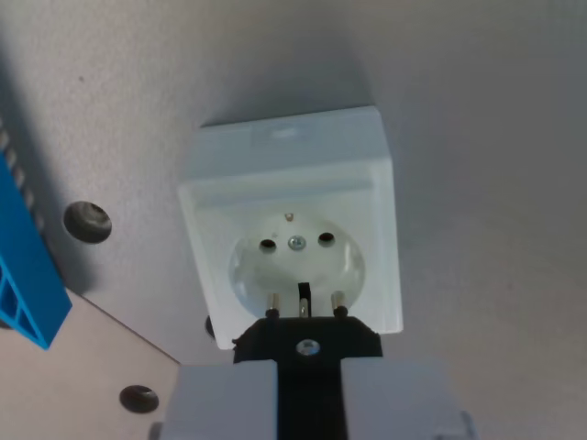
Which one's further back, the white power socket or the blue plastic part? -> The blue plastic part.
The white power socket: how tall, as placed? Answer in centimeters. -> Approximately 4.9 cm.
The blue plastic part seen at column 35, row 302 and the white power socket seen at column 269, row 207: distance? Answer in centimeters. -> Approximately 10.2 cm.
